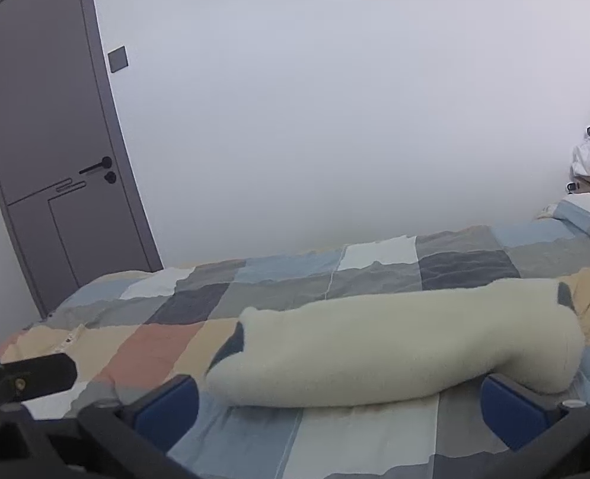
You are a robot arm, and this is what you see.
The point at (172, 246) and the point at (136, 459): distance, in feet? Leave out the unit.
6.0
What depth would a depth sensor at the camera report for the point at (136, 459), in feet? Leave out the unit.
0.2
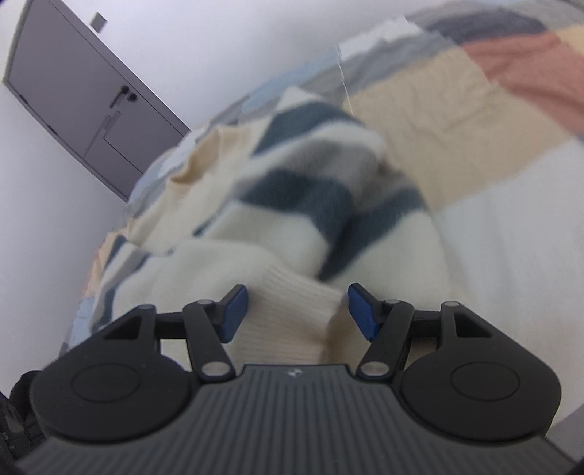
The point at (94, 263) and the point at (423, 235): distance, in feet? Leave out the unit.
3.1
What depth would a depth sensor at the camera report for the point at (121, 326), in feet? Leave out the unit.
0.2
